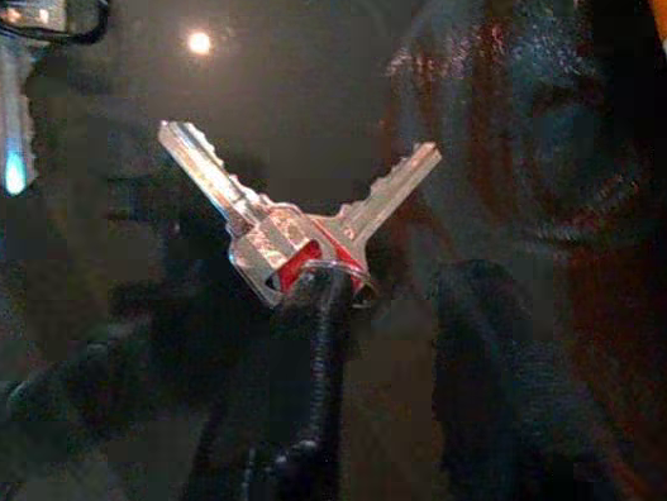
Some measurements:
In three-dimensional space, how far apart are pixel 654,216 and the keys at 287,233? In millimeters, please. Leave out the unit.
112
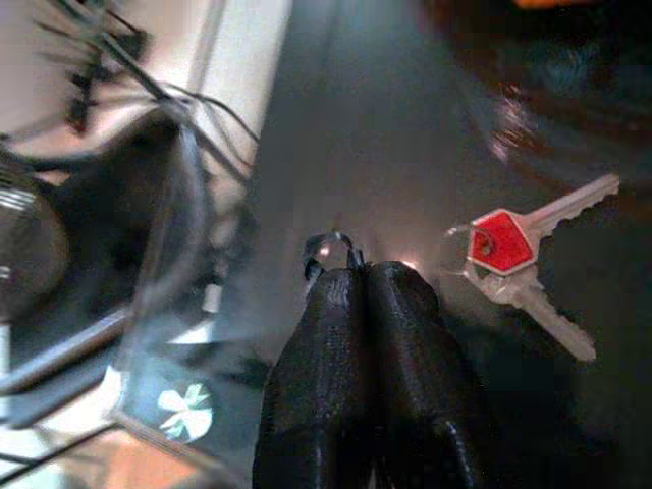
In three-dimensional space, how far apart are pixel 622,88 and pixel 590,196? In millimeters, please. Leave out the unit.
41
